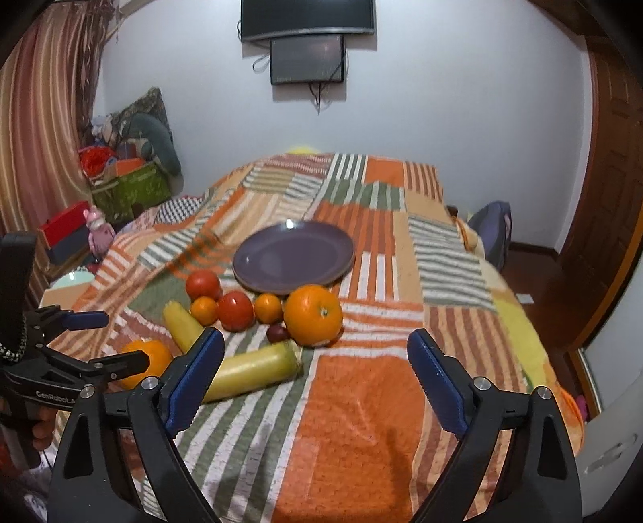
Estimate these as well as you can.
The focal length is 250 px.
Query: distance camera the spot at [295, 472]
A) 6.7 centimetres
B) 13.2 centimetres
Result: B) 13.2 centimetres
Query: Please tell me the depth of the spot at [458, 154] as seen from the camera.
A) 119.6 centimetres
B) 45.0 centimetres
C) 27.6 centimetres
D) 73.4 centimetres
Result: A) 119.6 centimetres
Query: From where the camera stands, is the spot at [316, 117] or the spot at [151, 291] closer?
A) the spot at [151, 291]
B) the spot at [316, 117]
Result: A) the spot at [151, 291]
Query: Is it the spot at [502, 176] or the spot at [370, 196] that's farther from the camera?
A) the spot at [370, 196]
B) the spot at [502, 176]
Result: B) the spot at [502, 176]
